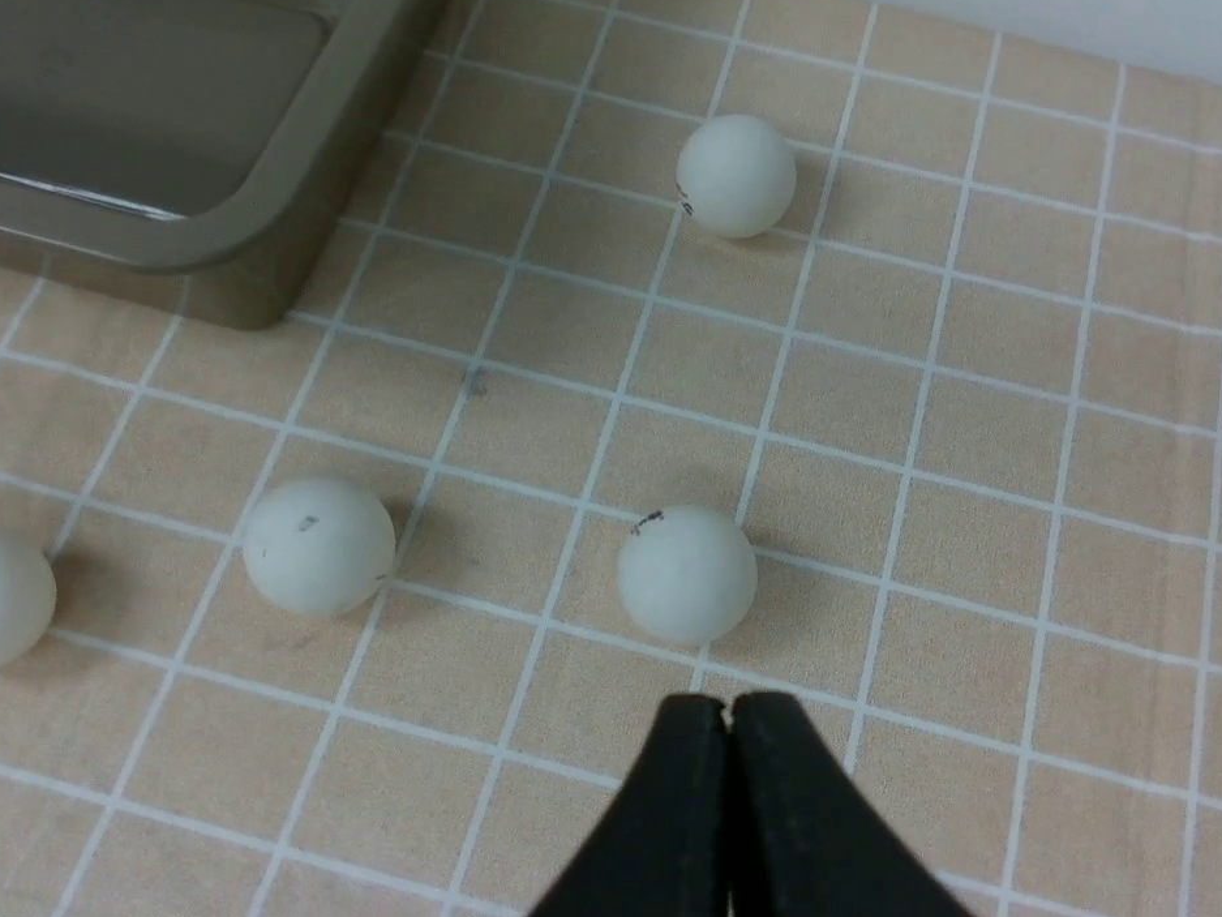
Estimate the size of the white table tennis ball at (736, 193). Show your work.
Real size: about 3.9 cm
Opposite edges: (736, 115), (736, 238)
Size in pixels = 238 - 115 = 123 px
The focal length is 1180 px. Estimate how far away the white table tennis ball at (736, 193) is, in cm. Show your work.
Depth = focal length * real size / size in pixels = 1180 * 3.9 / 123 = 37.4 cm
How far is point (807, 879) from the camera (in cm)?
8.1
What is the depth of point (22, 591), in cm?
31.6
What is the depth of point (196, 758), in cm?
32.5
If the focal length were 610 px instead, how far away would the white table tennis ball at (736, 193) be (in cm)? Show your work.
Depth = focal length * real size / size in pixels = 610 * 3.9 / 123 = 19.3 cm
